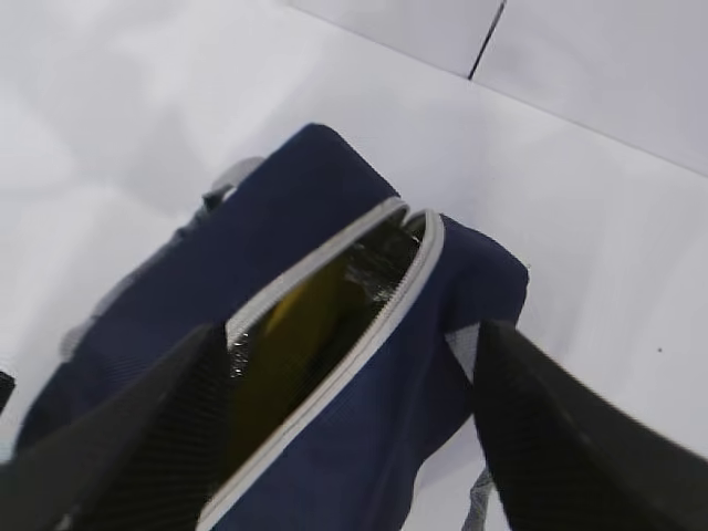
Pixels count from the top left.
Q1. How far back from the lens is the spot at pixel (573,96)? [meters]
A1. ~0.486 m

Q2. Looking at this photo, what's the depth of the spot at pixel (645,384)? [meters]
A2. ~0.437 m

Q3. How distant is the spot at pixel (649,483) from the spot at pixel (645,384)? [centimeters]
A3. ~42.9 cm

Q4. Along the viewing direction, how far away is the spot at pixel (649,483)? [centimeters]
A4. ~6.4 cm

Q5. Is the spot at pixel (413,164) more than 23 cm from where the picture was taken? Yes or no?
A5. Yes

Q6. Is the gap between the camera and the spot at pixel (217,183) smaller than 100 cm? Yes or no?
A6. Yes

